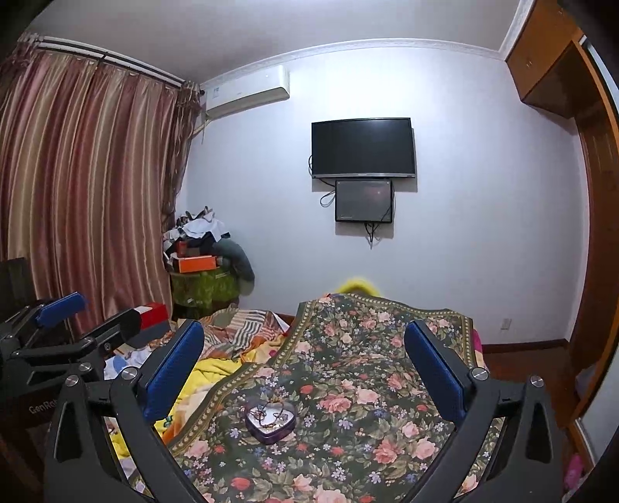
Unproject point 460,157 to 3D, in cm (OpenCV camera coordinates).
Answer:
(111.2, -68.4, 129.1)

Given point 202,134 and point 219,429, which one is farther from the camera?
point 202,134

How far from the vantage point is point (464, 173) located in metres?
1.301

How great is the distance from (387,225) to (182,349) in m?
1.622

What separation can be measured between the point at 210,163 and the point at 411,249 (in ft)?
6.154

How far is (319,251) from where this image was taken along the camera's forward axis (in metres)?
1.765

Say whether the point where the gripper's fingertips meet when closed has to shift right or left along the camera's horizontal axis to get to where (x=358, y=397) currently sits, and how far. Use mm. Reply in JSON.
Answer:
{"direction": "right", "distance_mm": 122}

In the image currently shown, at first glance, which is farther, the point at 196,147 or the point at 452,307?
the point at 196,147

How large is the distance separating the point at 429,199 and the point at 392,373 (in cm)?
127.8

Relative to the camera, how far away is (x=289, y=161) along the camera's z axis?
175.1 centimetres

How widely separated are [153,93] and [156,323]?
2.010 meters

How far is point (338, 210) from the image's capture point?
1601 millimetres

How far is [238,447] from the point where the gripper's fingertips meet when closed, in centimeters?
35.9

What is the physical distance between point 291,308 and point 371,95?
5.923 ft

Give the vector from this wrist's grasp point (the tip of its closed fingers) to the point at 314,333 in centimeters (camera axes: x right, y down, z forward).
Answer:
(4.5, 23.9, 69.2)

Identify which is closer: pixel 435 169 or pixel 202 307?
pixel 435 169

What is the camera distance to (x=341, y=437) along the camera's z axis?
13.51 inches

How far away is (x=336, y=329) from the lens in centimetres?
85.8

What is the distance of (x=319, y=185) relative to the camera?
5.565 feet

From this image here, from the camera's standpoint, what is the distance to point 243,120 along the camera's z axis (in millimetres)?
1853

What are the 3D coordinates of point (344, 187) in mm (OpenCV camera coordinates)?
(292, -467, 1561)

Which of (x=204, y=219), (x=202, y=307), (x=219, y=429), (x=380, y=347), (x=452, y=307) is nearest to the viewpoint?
(x=219, y=429)

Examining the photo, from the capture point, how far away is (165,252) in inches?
68.80

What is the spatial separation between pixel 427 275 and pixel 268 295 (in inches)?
49.68

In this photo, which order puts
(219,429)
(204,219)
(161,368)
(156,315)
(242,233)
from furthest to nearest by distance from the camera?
(242,233)
(204,219)
(156,315)
(219,429)
(161,368)

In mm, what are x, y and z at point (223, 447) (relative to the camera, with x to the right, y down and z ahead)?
(-137, 338, 305)

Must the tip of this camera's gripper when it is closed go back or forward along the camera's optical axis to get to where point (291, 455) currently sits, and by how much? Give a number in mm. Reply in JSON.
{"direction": "forward", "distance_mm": 172}
